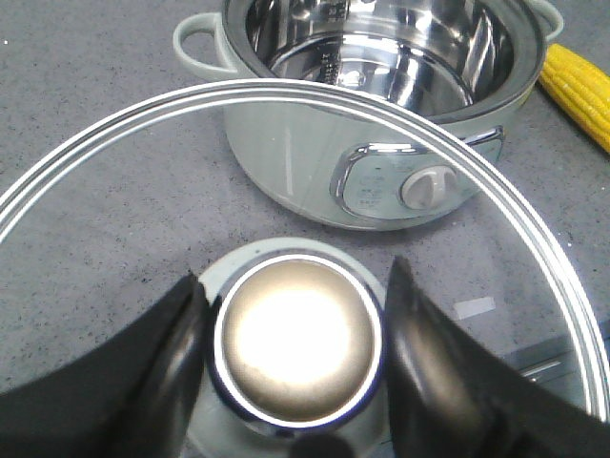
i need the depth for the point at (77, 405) about 0.066 metres
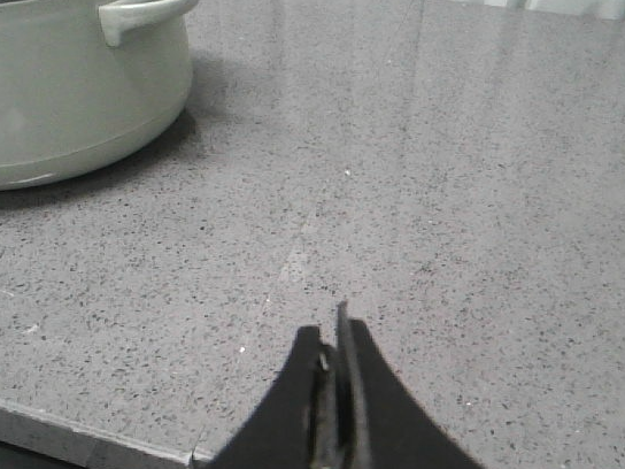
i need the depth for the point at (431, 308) about 0.319 metres
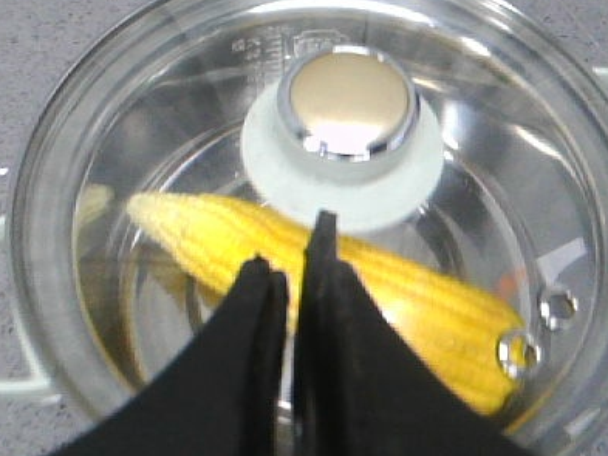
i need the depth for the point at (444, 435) about 0.076 metres
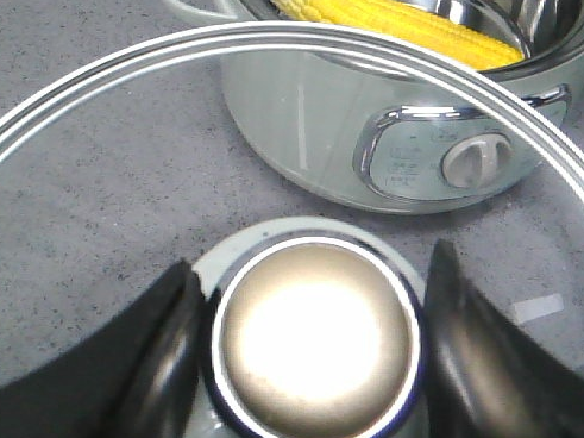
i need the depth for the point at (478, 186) about 0.326 metres
